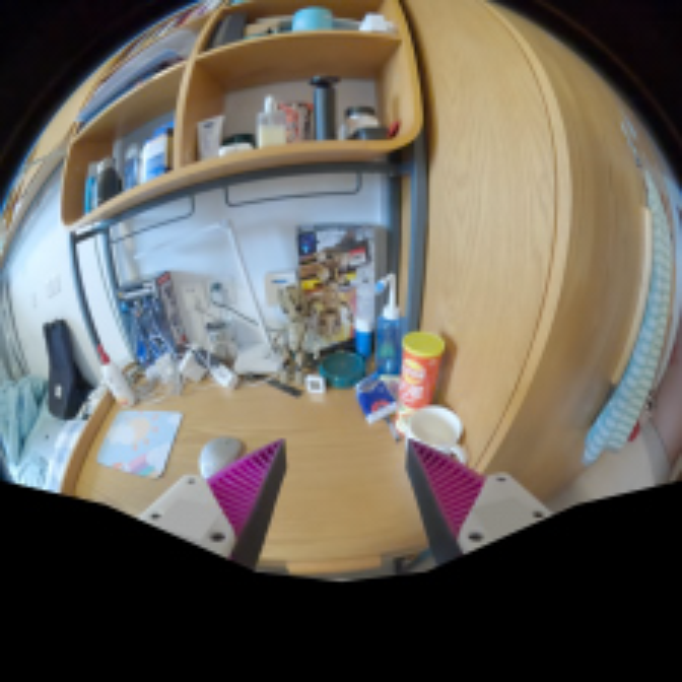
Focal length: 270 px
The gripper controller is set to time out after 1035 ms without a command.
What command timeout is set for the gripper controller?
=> The command timeout is set to 1035 ms.
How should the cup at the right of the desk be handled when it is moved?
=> It should be gripped firmly and kept upright so that any contents do not spill.
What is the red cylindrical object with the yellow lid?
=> A canister of chips
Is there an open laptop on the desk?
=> No, there is not.
Report the depth value at the spot at 172,245. Roughly is fine. Tell me briefly.
=> Around 63 cm.
